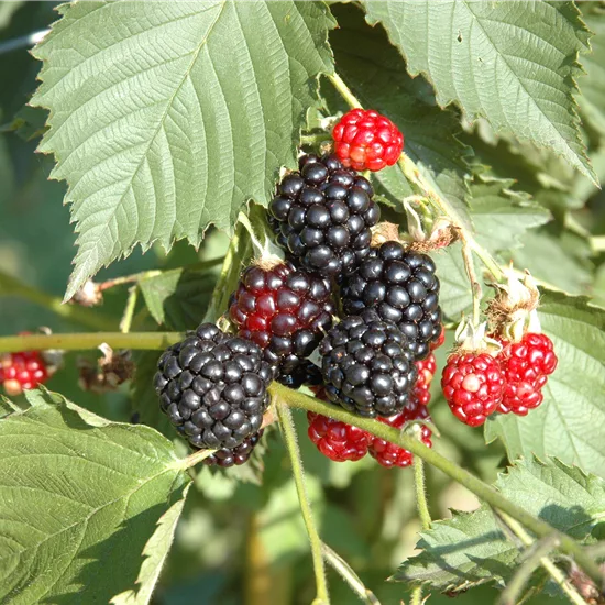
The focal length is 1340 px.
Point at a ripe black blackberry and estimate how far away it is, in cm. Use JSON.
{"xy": [325, 216], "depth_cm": 25.6}
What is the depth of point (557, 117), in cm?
27.1
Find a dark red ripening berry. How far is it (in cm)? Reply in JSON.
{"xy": [283, 314], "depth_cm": 25.8}
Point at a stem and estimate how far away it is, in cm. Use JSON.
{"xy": [473, 282], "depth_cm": 26.5}
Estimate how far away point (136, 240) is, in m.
0.272
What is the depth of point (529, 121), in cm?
27.2
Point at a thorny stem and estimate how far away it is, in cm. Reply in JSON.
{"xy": [427, 188], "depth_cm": 27.3}
